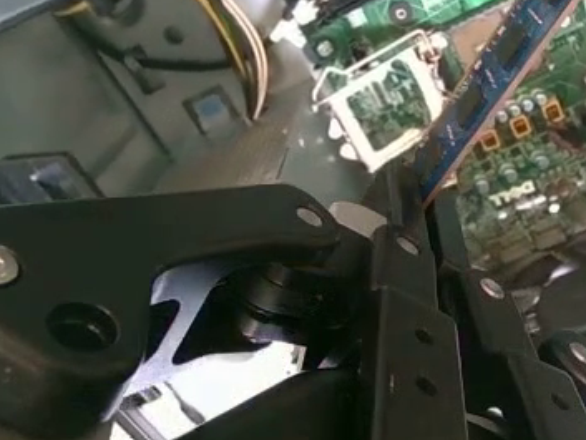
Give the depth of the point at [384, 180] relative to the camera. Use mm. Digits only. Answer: 146
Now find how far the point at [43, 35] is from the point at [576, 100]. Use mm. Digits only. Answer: 268
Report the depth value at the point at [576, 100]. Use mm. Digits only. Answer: 334
